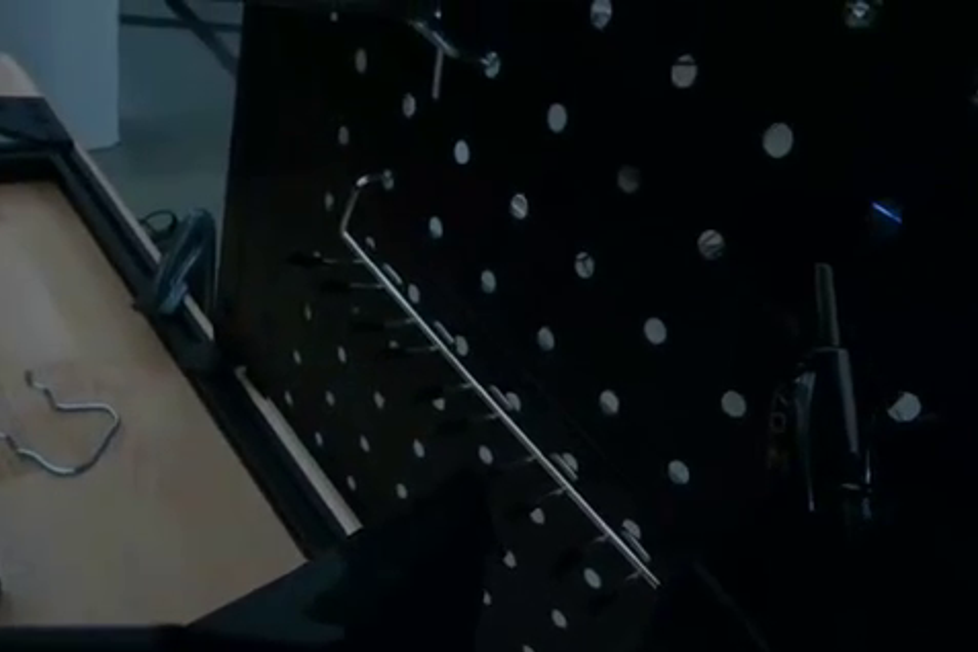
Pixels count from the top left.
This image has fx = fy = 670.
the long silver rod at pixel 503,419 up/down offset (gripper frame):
down by 6 centimetres
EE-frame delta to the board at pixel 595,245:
left by 1 centimetre, up by 2 centimetres and forward by 12 centimetres
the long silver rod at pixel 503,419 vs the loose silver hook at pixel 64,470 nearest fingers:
the long silver rod
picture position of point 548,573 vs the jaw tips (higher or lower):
lower
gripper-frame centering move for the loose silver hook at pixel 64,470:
left by 29 centimetres and down by 12 centimetres
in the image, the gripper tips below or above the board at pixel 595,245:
below
